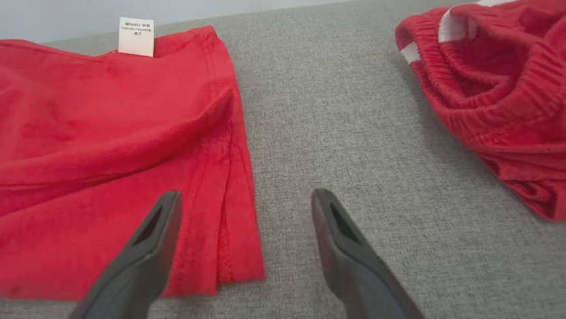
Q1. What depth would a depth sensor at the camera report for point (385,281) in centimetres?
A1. 7.4 cm.

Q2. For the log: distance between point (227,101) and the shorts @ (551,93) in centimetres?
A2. 13.5 cm.

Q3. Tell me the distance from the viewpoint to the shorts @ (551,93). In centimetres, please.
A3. 12.1 cm.

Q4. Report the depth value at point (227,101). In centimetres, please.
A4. 17.5 cm.

